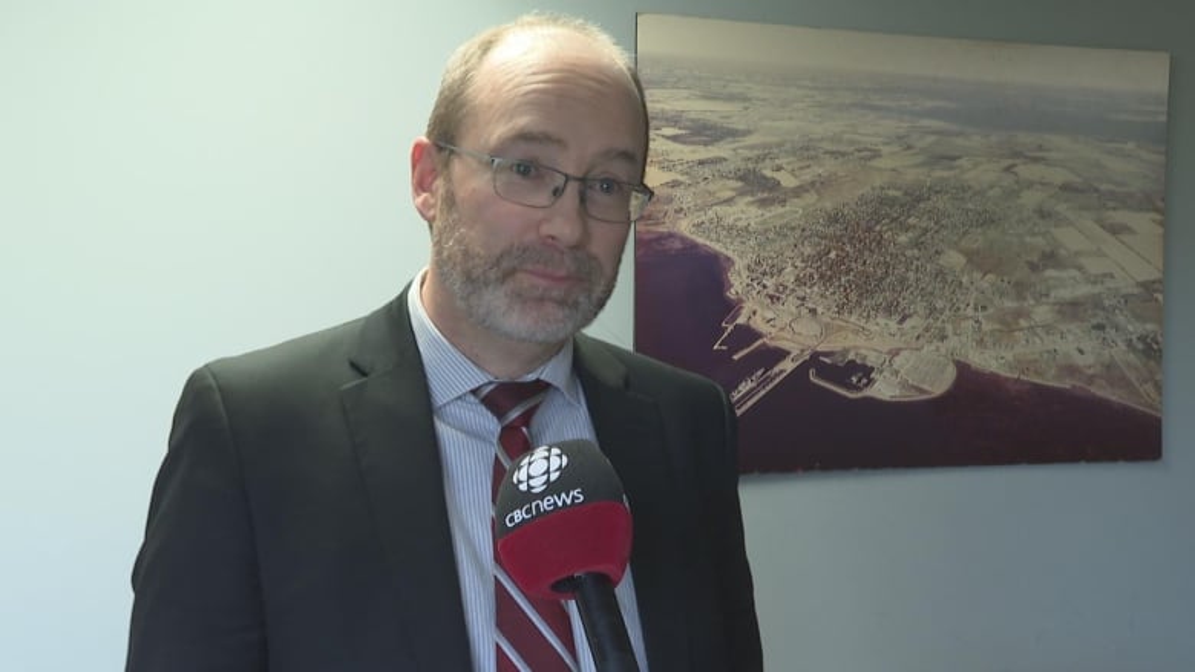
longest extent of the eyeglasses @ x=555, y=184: 15.4 centimetres.
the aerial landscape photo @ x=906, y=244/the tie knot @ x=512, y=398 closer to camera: The tie knot.
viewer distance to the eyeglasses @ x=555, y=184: 77.1 centimetres.
